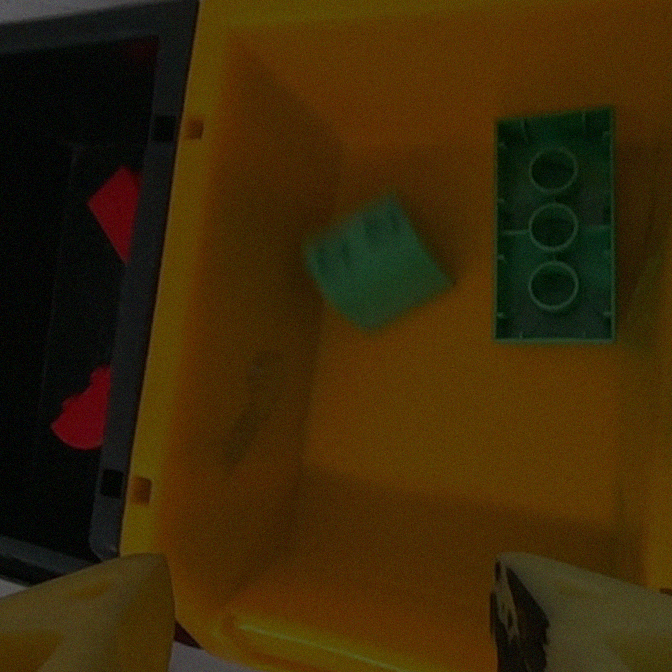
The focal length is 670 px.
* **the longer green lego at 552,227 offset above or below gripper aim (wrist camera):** up 2cm
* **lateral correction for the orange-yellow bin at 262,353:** left
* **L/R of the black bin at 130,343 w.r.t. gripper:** left
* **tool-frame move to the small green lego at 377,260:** right 1cm, then up 1cm, then forward 11cm
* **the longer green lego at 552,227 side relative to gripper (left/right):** right
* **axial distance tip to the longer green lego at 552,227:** 11cm
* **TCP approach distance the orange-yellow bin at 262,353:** 11cm
